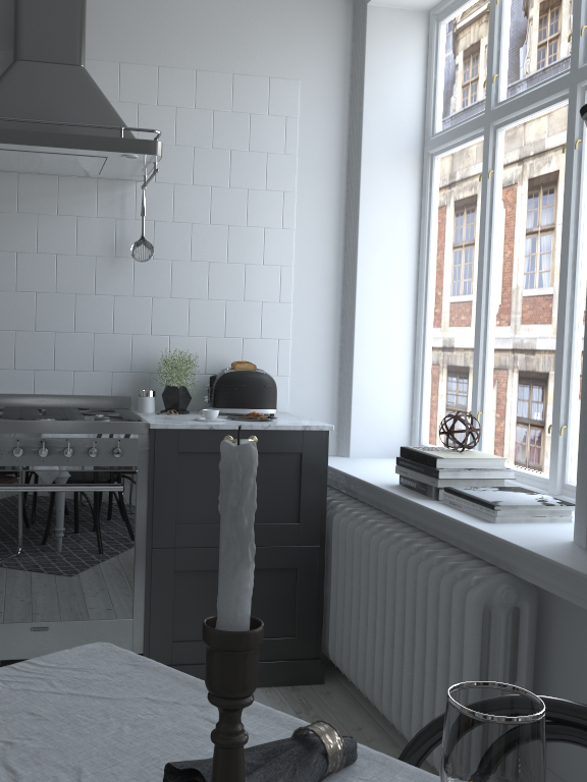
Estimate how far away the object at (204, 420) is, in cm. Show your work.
Edges: (194, 418), (226, 420)
True span ≈ 13.1 cm
Apparent span = √((226 − 194)² + (420 − 418)²) = 32 px
Focal length ≈ 900 px
Depth = focal length × true span / apparent span = 900 × 13.1 / 32 = 368.4 cm
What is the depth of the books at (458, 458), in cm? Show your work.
Edges: (399, 454), (505, 463)
True span ≈ 38.0 cm
Apparent span = √((505 − 399)² + (463 − 454)²) = 106 px
Depth = focal length × true span / apparent span = 900 × 38.0 / 106 = 322.6 cm
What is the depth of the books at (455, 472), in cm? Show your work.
Edges: (396, 466), (515, 476)
True span ≈ 42.4 cm
Apparent span = √((515 − 396)² + (476 − 466)²) = 119 px
Depth = focal length × true span / apparent span = 900 × 42.4 / 119 = 320.7 cm
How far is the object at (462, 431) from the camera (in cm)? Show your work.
Edges: (438, 430), (480, 430)
True span ≈ 15.2 cm
Apparent span = 480 − 438 = 42 px
Depth = focal length × true span / apparent span = 900 × 15.2 / 42 = 325.7 cm
